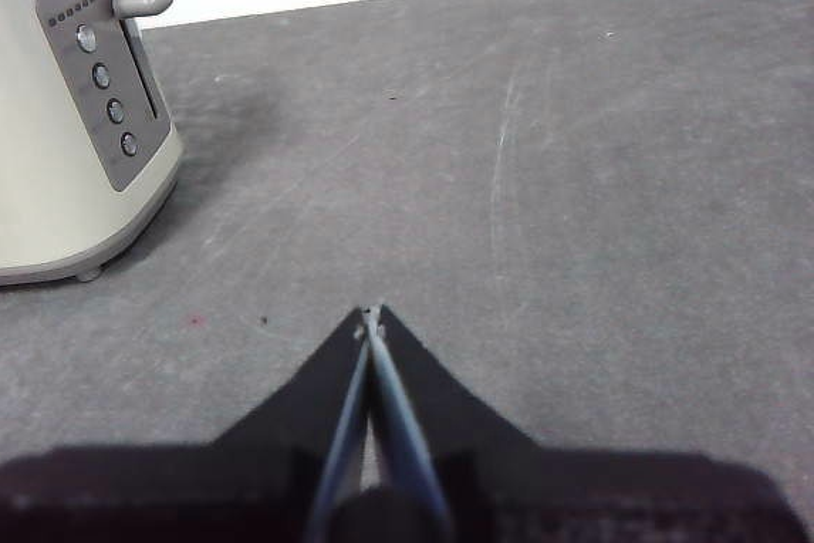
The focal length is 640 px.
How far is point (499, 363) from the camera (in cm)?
27.3
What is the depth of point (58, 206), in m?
0.333
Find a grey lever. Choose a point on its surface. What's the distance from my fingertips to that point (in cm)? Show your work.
Where the fingertips would meet: at (375, 353), depth ≈ 12.3 cm
Grey lever: at (142, 0), depth ≈ 35.2 cm
Forward = object depth - fingertip depth = 35.2 - 12.3 = 22.9 cm
Right of the fingertips ≈ -12.6 cm
Down from the fingertips ≈ -13.9 cm
Distance = √(forward² + right² + down²) = √(22.9² + (-12.6)² + (-13.9)²) = 29.6 cm
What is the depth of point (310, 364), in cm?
10.2
